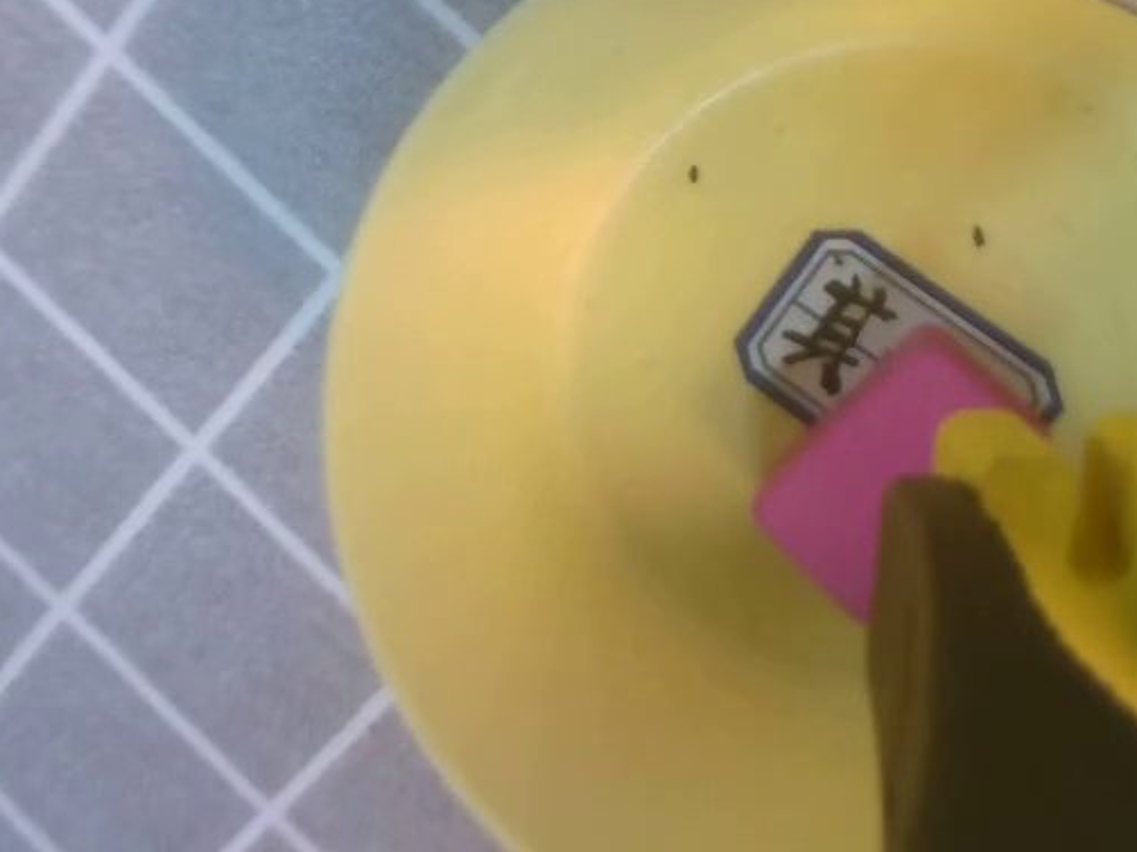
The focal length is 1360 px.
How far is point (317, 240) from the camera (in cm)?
20.0
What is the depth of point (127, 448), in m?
0.21
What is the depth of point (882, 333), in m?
0.18
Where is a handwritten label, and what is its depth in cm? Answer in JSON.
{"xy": [832, 322], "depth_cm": 17.9}
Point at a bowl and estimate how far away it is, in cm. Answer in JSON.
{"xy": [527, 398], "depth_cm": 18.3}
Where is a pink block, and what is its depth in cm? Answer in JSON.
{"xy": [846, 471], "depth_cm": 16.8}
